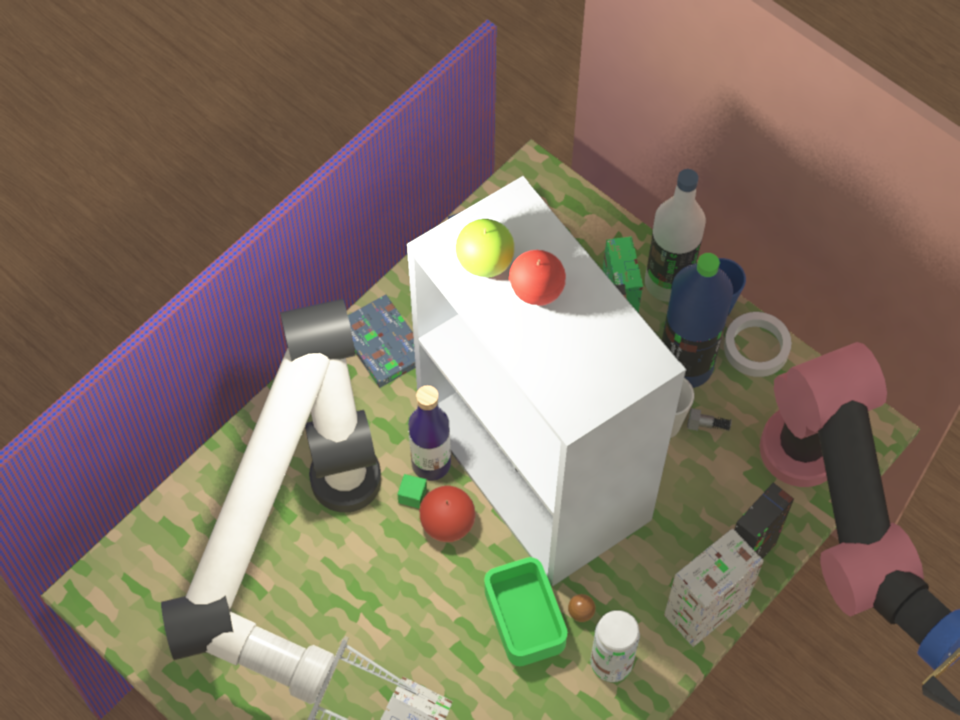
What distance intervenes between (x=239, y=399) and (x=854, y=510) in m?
1.06

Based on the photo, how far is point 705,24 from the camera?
8.716 feet

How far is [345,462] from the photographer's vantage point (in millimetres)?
2562

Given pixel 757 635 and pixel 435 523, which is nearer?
pixel 435 523

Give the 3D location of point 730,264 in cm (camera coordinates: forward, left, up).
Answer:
(279.0, -38.9, 14.8)

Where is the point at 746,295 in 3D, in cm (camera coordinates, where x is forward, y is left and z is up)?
(313.6, -46.5, 11.3)

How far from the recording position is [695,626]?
2.53 m

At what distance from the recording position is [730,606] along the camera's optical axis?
2.56 m

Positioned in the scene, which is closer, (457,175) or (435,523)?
(435,523)

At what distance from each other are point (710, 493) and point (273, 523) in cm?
65.6

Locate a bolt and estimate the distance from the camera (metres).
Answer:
(706, 421), 2.731 metres

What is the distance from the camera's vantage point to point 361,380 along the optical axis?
2.79 metres

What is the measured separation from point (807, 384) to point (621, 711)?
1.753 ft

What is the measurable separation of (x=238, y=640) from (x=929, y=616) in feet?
3.01

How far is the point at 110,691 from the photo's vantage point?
131.41 inches

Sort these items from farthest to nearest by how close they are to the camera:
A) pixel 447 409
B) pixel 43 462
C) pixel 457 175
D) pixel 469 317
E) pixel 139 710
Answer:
1. pixel 139 710
2. pixel 457 175
3. pixel 447 409
4. pixel 43 462
5. pixel 469 317

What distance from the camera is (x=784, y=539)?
2.67 metres

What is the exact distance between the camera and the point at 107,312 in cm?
379.3
